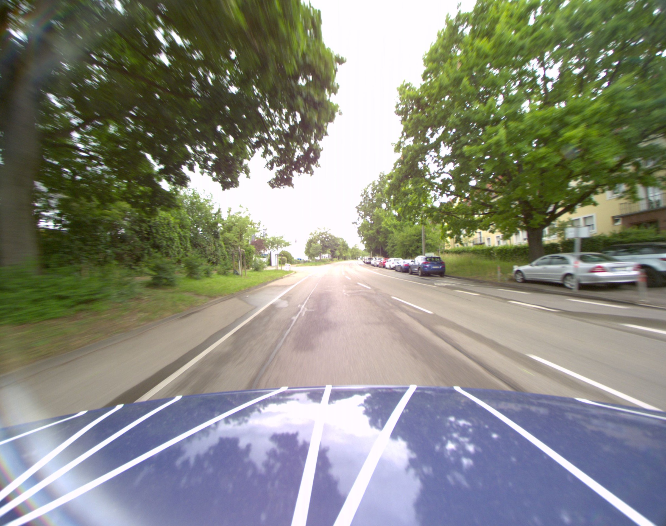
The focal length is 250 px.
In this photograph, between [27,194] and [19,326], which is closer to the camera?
[19,326]

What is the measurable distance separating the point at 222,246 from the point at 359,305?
783 inches

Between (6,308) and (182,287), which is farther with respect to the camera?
(182,287)

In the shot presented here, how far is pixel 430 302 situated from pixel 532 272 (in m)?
6.25

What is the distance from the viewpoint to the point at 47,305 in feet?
16.7

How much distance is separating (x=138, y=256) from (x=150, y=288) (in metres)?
6.86

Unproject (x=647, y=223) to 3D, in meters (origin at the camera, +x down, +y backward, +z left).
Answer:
(-2.98, -19.28, -23.85)

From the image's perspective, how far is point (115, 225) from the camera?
12.7 metres

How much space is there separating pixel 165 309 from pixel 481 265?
24419mm

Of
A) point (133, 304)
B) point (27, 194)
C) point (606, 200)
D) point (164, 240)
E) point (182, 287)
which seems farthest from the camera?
point (606, 200)

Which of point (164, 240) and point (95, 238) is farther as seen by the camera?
point (164, 240)

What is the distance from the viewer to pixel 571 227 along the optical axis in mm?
22643

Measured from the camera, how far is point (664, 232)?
1808cm

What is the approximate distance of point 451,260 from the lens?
28.1 metres

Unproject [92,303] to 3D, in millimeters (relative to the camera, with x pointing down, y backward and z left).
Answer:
(914, -5592, 5441)

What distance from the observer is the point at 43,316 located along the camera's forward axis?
476cm

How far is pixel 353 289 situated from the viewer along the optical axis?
552 inches

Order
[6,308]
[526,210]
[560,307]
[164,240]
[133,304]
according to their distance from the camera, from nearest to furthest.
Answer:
1. [6,308]
2. [133,304]
3. [560,307]
4. [526,210]
5. [164,240]

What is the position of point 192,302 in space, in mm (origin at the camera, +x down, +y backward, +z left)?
(1389, -8660, 4889)

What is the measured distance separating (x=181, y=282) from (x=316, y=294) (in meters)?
6.35

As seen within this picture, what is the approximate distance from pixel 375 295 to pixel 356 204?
53580 millimetres

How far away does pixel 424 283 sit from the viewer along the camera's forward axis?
52.9 feet

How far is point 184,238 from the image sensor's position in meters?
18.0
